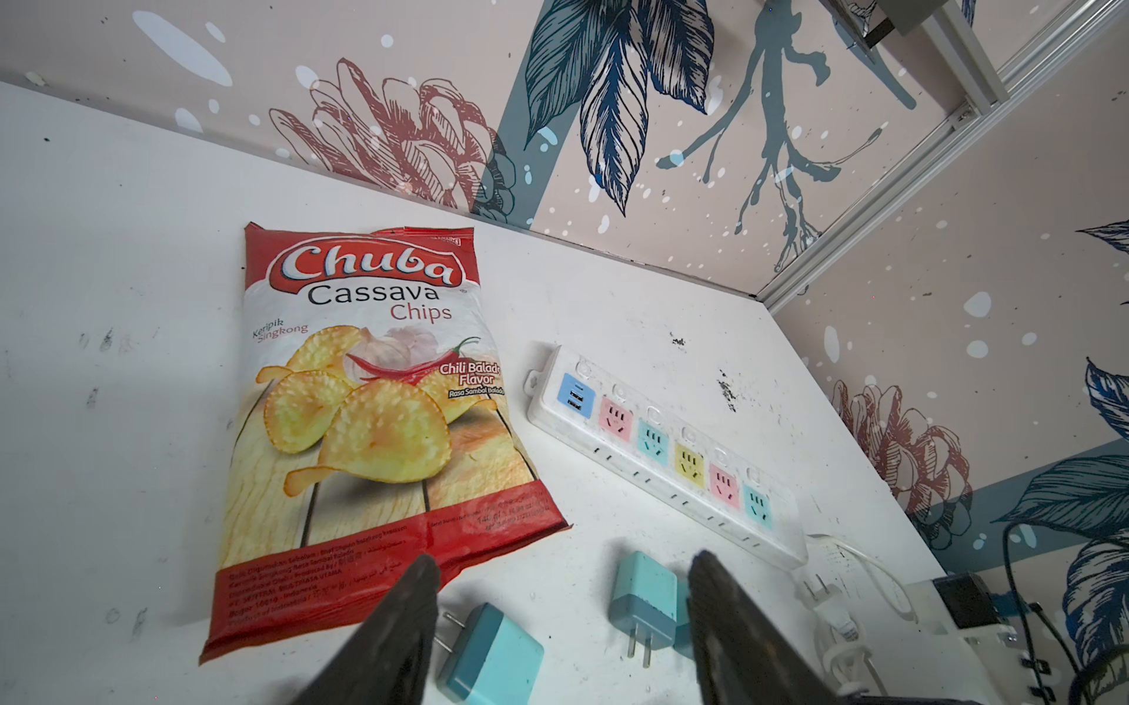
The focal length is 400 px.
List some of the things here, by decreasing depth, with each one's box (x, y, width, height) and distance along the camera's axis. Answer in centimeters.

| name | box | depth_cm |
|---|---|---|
| white power plug | [804, 575, 82, 121] | 36.9 |
| white power strip | [525, 346, 282, 224] | 35.0 |
| teal power adapter | [609, 552, 68, 115] | 27.2 |
| red chips bag | [201, 224, 365, 438] | 23.4 |
| teal power adapter | [436, 603, 108, 102] | 21.3 |

